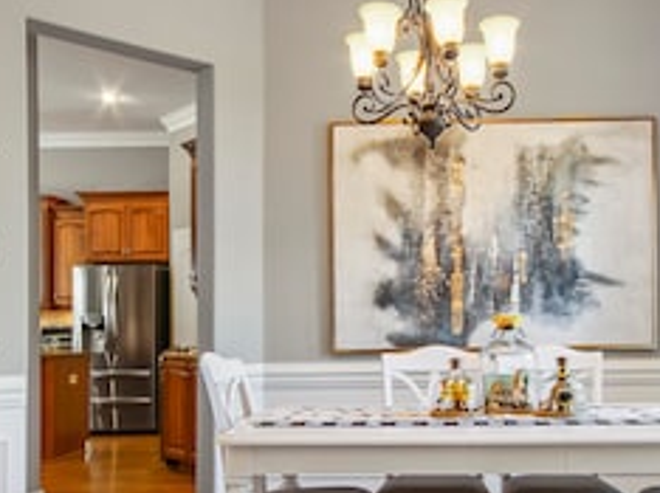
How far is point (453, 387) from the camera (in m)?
3.466
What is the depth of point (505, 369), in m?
3.481
